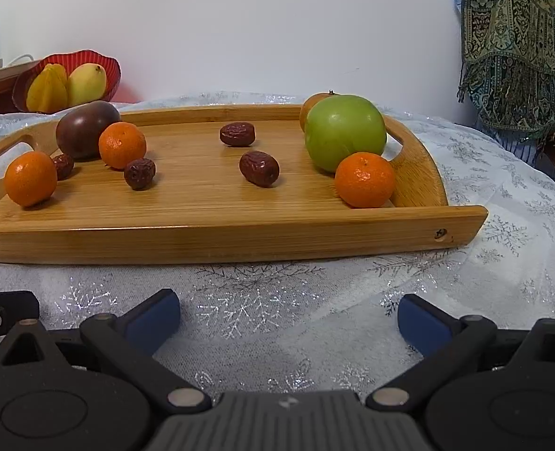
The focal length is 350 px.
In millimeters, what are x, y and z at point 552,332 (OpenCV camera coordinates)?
(71, 29, 68)

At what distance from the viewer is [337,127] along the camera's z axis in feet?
0.74

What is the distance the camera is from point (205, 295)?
0.530ft

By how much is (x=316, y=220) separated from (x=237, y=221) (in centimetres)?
3.8

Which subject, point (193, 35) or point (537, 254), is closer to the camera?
point (537, 254)

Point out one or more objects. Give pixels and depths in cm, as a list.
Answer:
- apple (344, 132): 22.3 cm
- cloth-covered table (529, 250): 19.0 cm
- tray (200, 237): 16.6 cm
- plum (84, 126): 26.4 cm
- shawl (548, 21): 46.6 cm
- fruit bowl (59, 84): 45.3 cm

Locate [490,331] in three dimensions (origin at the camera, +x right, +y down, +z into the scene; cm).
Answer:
(5.6, 2.8, 7.7)

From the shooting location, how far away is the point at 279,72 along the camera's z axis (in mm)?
663

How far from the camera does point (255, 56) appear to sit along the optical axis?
25.49 inches

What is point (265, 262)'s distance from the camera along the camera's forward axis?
7.12 inches

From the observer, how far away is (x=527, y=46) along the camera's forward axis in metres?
0.47

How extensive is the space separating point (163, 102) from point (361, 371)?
23.33 inches

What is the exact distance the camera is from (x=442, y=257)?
0.601 feet

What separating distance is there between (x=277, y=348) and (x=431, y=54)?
0.72m

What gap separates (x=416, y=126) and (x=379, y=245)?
351 millimetres

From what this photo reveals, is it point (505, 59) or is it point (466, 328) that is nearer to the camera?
point (466, 328)

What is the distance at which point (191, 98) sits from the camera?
66.5 centimetres

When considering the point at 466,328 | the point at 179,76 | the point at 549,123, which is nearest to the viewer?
the point at 466,328
